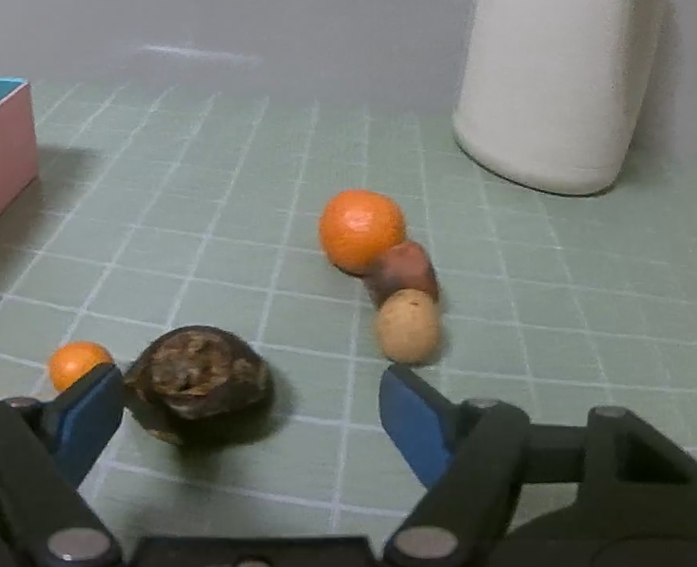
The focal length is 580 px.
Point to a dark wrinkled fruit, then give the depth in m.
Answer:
(202, 383), 0.171 m

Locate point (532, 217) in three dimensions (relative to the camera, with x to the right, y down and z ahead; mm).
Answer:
(110, -37, 334)

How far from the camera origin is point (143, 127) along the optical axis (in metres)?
0.362

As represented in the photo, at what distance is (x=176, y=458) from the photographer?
0.175m

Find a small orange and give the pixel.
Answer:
(77, 363)

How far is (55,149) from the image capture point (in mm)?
324

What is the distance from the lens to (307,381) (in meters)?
0.211

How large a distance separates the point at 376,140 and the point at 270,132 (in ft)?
0.235

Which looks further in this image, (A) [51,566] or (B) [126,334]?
(B) [126,334]

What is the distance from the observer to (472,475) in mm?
76

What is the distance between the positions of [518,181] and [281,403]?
0.231 m

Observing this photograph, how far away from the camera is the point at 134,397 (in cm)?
17.2

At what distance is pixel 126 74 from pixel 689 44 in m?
0.496

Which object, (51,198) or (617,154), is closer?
(51,198)

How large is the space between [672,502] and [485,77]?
0.323 meters

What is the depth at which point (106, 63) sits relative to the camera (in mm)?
457

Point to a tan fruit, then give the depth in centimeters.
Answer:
(408, 324), 21.3 centimeters

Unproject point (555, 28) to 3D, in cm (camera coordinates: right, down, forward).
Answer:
(12.3, -14.1, 29.7)

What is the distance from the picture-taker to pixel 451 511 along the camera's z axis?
6.7cm

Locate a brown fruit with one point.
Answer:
(404, 272)

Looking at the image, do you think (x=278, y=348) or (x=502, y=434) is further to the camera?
(x=278, y=348)
